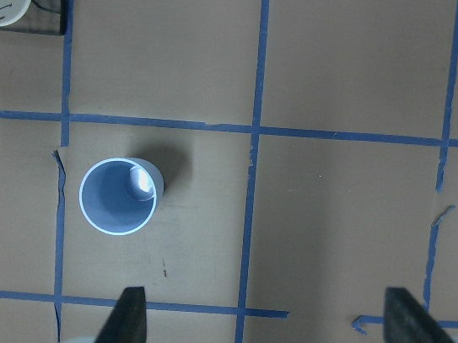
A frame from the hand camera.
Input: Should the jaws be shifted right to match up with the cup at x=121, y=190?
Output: No.
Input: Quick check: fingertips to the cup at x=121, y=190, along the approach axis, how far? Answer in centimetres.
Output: The gripper's remaining advance to be level with the cup at x=121, y=190 is 33.3 cm.
